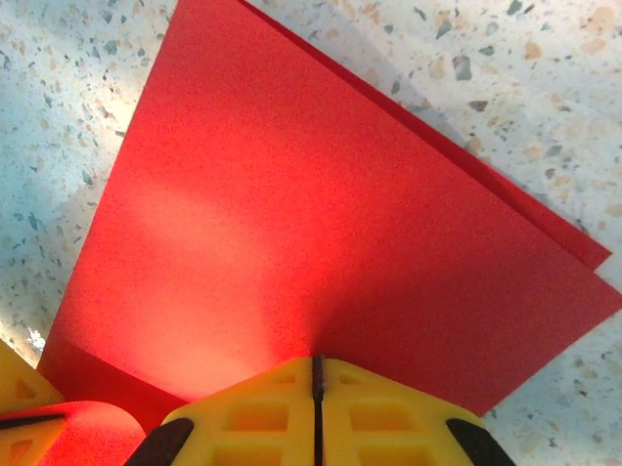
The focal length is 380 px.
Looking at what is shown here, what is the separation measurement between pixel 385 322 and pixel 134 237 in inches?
2.65

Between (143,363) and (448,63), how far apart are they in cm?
10.9

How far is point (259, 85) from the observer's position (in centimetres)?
8.2

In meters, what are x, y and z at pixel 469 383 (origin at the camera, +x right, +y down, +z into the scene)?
(0.035, 0.033, 0.083)

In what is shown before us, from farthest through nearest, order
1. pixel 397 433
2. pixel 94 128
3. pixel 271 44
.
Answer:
pixel 94 128 → pixel 271 44 → pixel 397 433

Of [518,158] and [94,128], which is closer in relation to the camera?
[518,158]

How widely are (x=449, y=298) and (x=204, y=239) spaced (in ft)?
0.191

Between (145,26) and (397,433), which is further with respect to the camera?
(145,26)

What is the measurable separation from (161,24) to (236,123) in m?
0.032

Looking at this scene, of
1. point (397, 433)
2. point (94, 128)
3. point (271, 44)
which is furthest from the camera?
point (94, 128)

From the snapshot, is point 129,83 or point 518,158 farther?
point 129,83

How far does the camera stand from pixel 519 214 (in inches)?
2.89

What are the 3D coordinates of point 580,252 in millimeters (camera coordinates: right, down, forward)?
(51, 4, 72)

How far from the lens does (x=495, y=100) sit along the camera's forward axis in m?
0.072

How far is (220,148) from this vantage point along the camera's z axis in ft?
0.289

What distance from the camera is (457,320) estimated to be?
0.265ft

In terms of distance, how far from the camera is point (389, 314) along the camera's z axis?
3.35 inches

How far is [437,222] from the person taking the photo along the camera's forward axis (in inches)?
3.07

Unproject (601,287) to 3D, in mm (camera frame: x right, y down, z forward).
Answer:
(55, 10, 72)

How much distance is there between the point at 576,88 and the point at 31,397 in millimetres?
148

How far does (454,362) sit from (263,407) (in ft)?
0.139

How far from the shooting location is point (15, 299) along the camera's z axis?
0.125m

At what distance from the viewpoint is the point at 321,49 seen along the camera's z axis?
80mm
